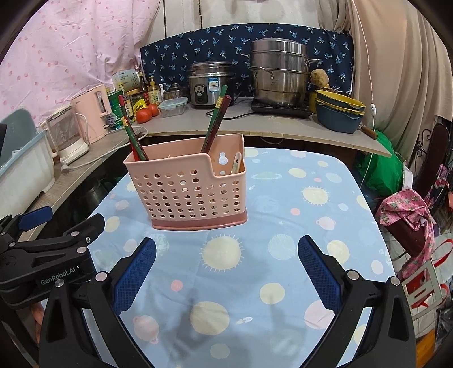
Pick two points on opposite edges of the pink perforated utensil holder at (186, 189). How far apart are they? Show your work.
Actual size ≈ 15.9 cm
Opposite edges: (182, 140), (193, 230)
Size in the image = √((193 - 182)² + (230 - 140)²) = 91 px
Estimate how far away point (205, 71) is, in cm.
72.5
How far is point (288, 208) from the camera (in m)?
0.332
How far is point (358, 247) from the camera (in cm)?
24.1
